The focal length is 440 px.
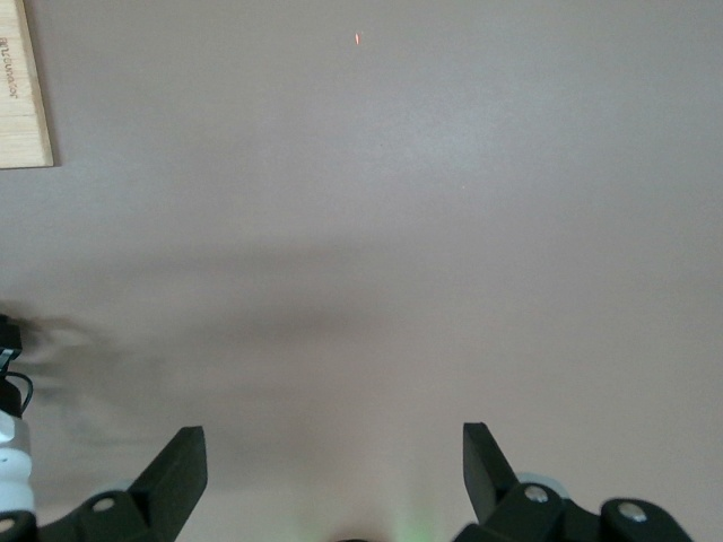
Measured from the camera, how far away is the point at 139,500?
0.112 m

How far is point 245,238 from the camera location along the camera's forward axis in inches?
23.60

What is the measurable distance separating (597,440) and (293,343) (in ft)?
1.551

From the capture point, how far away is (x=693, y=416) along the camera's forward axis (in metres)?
0.633

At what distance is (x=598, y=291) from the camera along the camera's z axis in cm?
60.1

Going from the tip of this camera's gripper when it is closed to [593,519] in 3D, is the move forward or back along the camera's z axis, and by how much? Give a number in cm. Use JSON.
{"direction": "back", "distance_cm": 6.2}

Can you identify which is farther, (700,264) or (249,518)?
(249,518)

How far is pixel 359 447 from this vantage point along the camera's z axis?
25.87 inches

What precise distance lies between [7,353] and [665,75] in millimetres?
930

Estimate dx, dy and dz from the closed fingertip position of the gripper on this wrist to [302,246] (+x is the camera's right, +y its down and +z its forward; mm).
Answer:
(-74, -95, 436)

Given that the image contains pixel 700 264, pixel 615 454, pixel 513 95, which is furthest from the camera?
pixel 615 454

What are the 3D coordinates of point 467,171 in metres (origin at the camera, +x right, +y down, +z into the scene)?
(0.135, -0.134, 0.574)

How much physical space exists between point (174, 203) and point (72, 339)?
0.259m

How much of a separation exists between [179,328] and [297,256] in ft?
0.669

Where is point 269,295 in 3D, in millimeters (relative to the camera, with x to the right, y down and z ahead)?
(-133, 32, 614)

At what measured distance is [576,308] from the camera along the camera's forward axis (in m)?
0.606

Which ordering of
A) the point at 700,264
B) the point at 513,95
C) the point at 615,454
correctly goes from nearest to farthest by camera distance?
1. the point at 513,95
2. the point at 700,264
3. the point at 615,454

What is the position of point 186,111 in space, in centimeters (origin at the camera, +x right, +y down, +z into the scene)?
(-23.2, -21.2, 56.8)

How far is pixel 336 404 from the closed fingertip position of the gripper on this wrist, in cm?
50.0

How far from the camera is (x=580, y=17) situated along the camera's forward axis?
1.751 feet

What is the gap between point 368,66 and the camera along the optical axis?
55.2cm

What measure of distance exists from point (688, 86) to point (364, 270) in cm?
47.3

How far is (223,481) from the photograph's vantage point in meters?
0.675

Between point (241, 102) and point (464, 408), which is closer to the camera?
point (241, 102)

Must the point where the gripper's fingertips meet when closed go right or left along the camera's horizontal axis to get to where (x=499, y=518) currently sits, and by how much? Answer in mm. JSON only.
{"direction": "right", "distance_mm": 41}

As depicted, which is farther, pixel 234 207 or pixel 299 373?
pixel 299 373

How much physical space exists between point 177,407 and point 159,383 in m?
0.045
